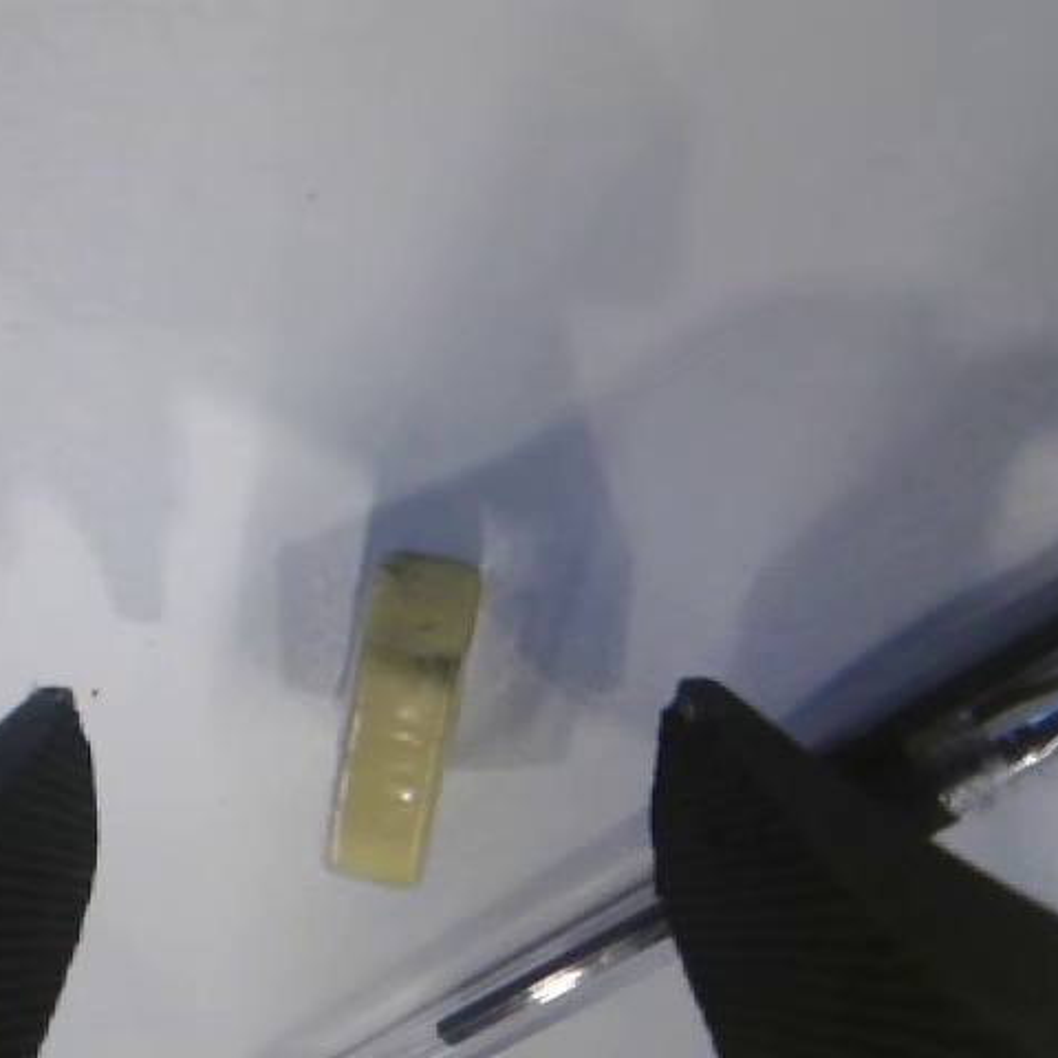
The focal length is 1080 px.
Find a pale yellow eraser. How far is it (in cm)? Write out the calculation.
Position in the image: (406, 715)
Edge pixels: (367, 879), (432, 553)
Apparent size = √((432 − 367)² + (879 − 553)²) = 332 px
True size ≈ 3.9 cm
Depth = focal length × true size ÷ apparent size = 1080 × 3.9 ÷ 332 = 12.7 cm
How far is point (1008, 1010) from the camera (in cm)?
6.2
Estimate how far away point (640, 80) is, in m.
0.107
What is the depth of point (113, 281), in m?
0.128
